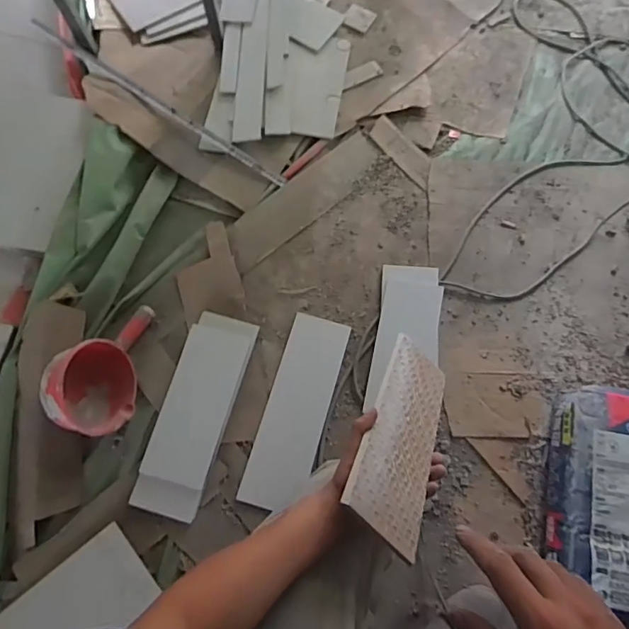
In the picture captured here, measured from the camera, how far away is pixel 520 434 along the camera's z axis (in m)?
1.026

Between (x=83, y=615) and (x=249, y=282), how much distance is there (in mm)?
702

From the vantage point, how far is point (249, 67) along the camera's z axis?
4.122ft

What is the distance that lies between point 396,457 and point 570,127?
1.055 m

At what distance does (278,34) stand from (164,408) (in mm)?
987

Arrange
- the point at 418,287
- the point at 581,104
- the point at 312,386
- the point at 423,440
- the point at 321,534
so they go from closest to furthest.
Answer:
the point at 321,534, the point at 423,440, the point at 312,386, the point at 418,287, the point at 581,104

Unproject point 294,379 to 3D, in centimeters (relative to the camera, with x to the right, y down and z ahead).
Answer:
(-4.1, 13.1, 99.9)

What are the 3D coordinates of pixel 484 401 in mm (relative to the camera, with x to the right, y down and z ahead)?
(355, 182, 1035)

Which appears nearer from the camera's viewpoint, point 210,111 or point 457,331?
point 457,331

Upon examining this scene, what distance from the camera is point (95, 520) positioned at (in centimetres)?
92.7

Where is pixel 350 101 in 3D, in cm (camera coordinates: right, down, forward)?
(9.2, -54.6, 126.6)

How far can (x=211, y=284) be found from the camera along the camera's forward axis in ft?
3.550

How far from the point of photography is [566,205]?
1218mm

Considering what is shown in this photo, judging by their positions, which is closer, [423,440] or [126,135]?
[423,440]

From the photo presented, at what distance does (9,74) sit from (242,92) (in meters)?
0.579

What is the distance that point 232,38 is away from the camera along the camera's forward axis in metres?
1.294

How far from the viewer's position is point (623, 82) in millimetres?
1333

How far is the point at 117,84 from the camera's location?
3.992 feet

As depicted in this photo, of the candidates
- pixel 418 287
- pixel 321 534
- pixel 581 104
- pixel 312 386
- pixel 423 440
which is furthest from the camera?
pixel 581 104

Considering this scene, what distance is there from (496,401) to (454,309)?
8.52 inches

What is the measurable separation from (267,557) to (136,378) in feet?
1.843

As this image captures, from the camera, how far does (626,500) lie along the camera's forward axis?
89.8 centimetres

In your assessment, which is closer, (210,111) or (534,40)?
(210,111)
